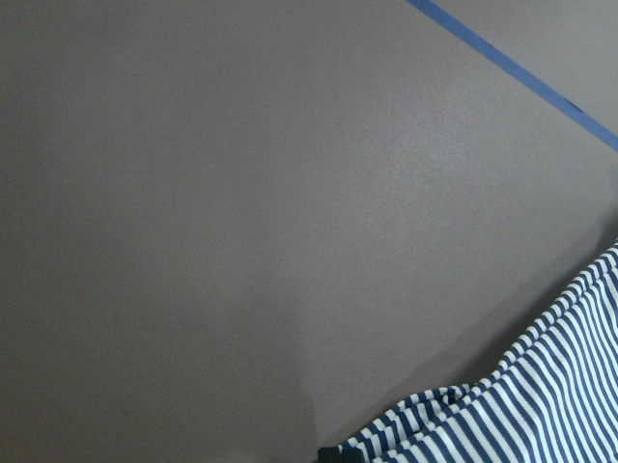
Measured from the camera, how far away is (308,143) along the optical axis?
0.658ft

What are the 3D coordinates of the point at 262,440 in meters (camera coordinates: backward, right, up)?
(-0.167, -0.018, -0.077)

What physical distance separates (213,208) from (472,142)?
0.141 meters

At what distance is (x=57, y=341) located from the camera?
0.149 metres

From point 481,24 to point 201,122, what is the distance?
17.4 centimetres

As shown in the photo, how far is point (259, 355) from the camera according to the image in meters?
0.173

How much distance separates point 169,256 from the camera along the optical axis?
0.168m

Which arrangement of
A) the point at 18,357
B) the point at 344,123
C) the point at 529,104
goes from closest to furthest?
the point at 18,357, the point at 344,123, the point at 529,104

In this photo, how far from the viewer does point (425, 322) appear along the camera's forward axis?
0.667ft

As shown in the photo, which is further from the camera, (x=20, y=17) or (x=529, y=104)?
(x=529, y=104)

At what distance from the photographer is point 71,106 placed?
16.7 cm

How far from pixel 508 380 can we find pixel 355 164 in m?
0.117

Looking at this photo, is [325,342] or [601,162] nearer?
[325,342]

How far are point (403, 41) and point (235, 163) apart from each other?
11.5 centimetres

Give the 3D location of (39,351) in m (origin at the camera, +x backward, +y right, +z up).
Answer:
(-0.146, -0.088, -0.039)

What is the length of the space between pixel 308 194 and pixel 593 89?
20.7 cm

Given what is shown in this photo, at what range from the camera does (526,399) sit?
0.192m

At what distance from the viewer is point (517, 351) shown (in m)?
0.205

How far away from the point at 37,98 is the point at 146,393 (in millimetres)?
113

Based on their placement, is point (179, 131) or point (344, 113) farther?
point (344, 113)

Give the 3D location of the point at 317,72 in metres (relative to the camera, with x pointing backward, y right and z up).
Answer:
(-0.209, 0.004, 0.075)

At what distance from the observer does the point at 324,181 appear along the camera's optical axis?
7.84 inches

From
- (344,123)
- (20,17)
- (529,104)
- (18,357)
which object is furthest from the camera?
(529,104)
